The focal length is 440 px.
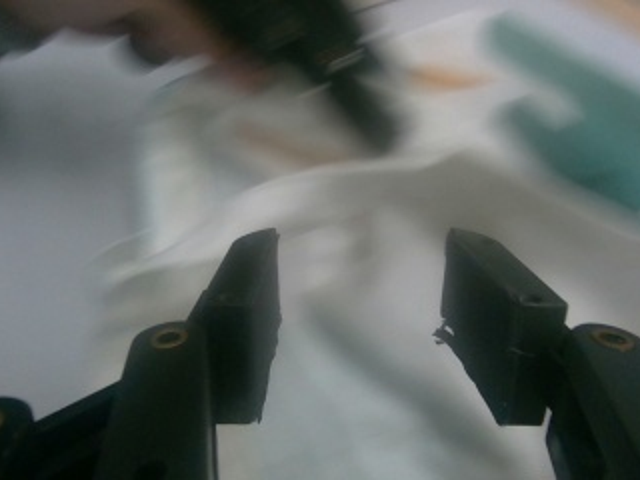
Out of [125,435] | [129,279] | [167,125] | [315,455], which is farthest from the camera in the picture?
[167,125]

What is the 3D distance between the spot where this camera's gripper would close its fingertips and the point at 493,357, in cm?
4.2

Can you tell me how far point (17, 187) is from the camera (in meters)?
0.25

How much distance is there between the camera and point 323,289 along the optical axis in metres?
0.21

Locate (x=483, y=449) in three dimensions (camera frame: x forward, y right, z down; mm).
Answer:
(170, 64, 82)

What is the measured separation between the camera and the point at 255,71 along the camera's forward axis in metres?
0.20

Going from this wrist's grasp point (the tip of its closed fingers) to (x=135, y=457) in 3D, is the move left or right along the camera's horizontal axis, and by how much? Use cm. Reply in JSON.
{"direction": "left", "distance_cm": 3.0}

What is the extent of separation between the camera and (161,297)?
8.31 inches

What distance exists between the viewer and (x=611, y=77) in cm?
30.7

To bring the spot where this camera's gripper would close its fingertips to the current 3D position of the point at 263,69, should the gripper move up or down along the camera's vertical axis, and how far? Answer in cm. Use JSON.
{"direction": "up", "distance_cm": 8.3}

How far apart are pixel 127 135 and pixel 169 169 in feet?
0.14

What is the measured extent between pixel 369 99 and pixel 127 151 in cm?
15.8

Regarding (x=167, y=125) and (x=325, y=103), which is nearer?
(x=325, y=103)

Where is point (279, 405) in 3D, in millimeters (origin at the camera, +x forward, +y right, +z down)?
(180, -17, 68)

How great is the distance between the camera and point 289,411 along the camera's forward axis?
0.18 meters

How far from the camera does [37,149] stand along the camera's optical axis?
10.52 inches

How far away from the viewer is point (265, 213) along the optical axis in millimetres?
228

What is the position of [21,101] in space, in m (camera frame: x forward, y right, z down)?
(0.292, -0.202, -0.094)

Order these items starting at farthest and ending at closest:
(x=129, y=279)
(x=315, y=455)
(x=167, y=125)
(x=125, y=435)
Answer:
(x=167, y=125) > (x=129, y=279) > (x=315, y=455) > (x=125, y=435)

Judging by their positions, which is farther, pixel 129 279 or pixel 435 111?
pixel 435 111

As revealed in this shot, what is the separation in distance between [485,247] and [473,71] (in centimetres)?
26.1

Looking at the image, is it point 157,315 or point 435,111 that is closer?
point 157,315

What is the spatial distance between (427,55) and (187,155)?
7.49 inches

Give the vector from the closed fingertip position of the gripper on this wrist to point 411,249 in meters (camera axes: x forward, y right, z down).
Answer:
(0.108, 0.036, -0.002)

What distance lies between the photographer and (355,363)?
18.9 centimetres

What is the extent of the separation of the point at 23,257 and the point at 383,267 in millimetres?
186

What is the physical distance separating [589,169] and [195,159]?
237 millimetres
